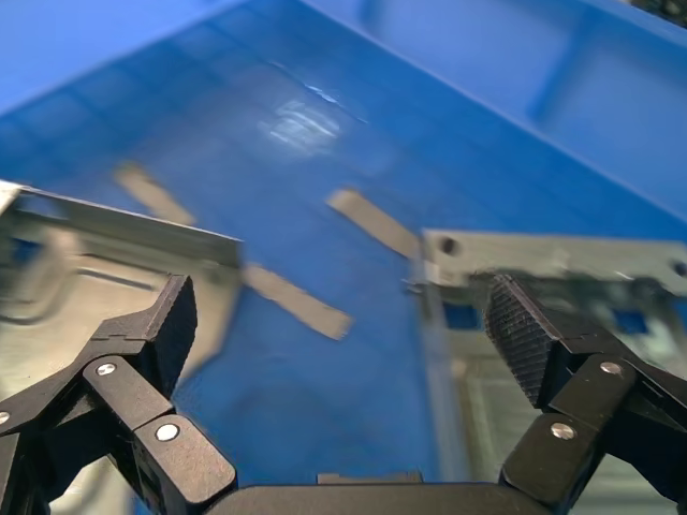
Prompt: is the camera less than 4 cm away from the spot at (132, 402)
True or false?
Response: False.

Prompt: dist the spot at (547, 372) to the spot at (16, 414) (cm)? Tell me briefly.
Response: The distance separating the spot at (547, 372) and the spot at (16, 414) is roughly 11.7 cm.

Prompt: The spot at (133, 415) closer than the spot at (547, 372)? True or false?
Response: True.

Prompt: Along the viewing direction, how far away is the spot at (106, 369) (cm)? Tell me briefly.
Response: From the lens, the spot at (106, 369) is about 9.5 cm away.

